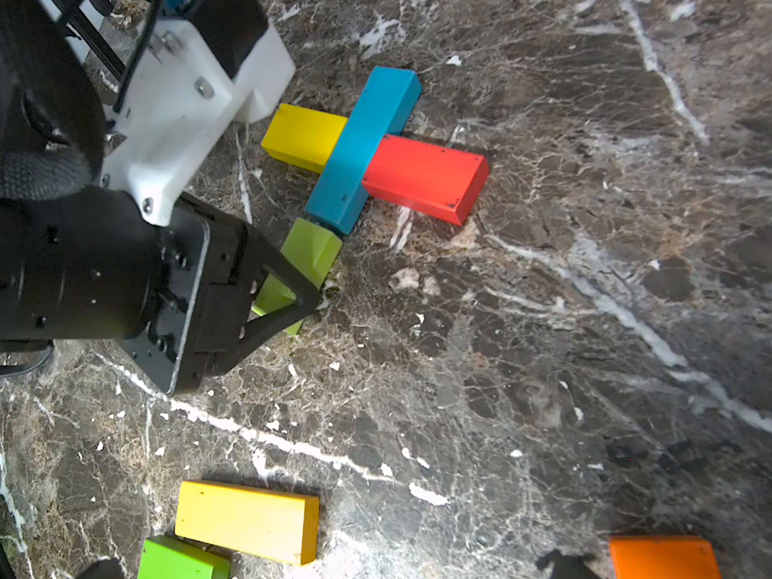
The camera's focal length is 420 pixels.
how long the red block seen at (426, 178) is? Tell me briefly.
Around 6.1 centimeters, longest side.

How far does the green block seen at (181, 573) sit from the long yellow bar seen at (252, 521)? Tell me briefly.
About 5.9 centimeters apart.

